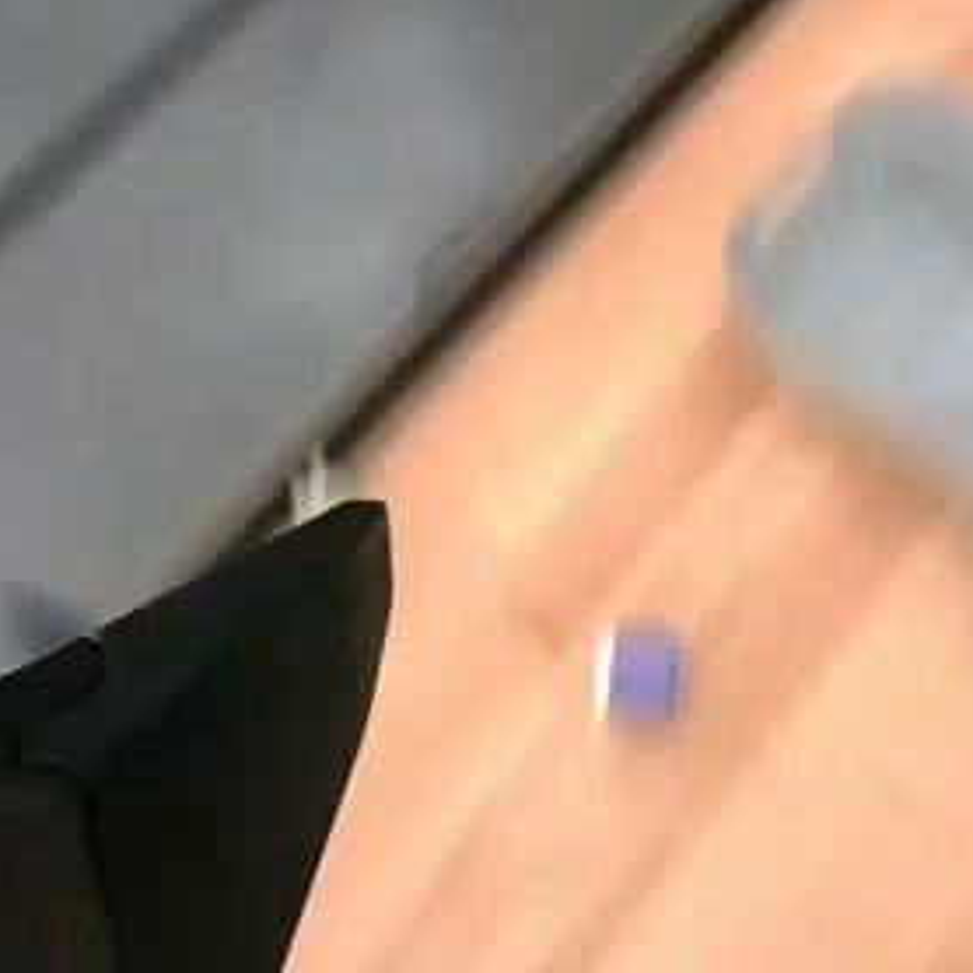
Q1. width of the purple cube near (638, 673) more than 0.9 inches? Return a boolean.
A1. True

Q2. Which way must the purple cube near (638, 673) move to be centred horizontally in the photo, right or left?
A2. Left

